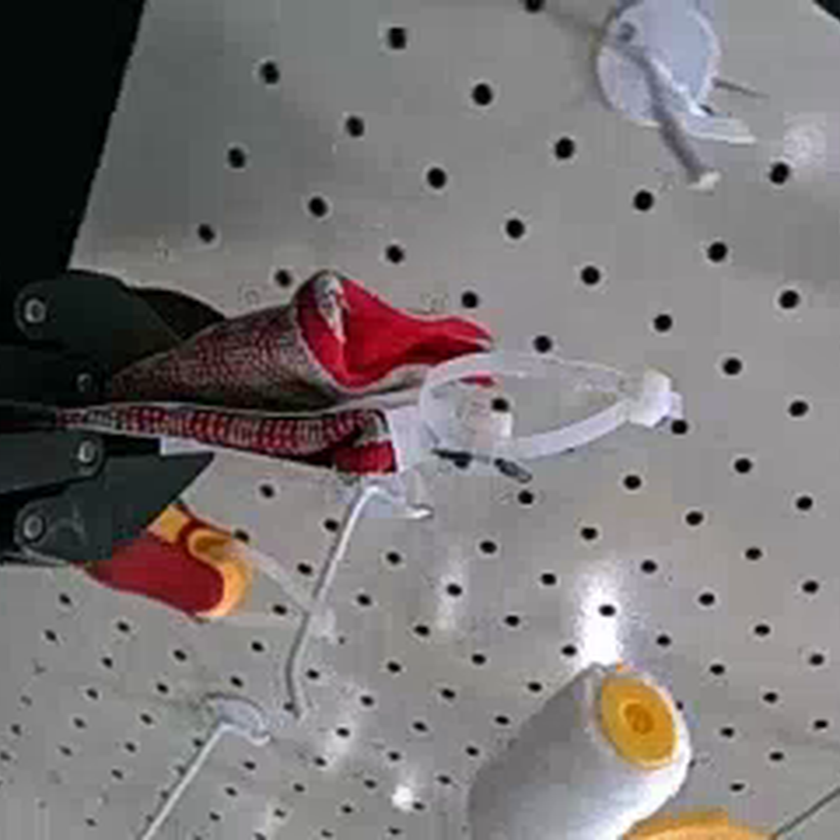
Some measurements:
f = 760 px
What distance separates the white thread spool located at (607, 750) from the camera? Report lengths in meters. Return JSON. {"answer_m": 0.202}
